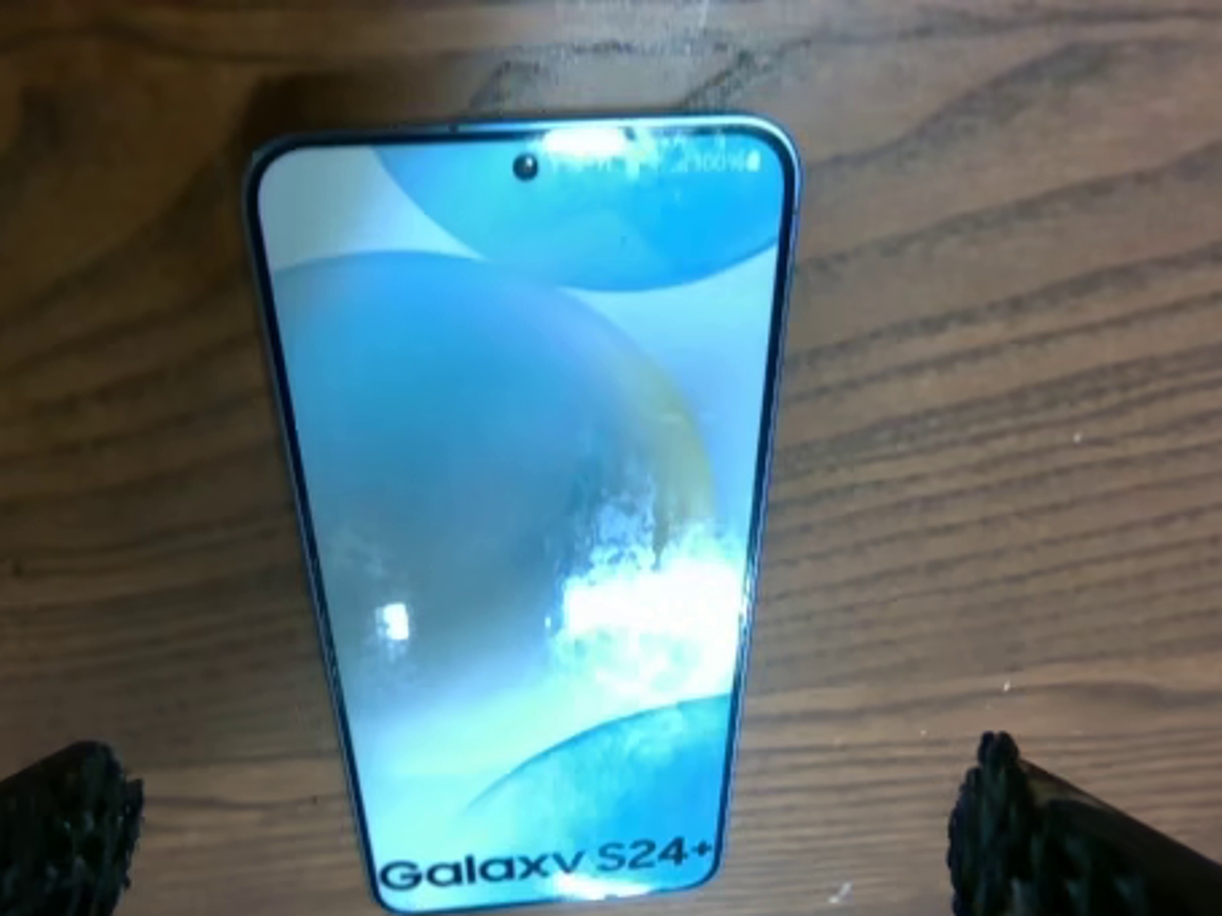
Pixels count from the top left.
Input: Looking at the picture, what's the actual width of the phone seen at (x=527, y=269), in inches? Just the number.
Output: 2.9
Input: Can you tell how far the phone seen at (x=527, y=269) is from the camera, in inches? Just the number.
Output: 4.8
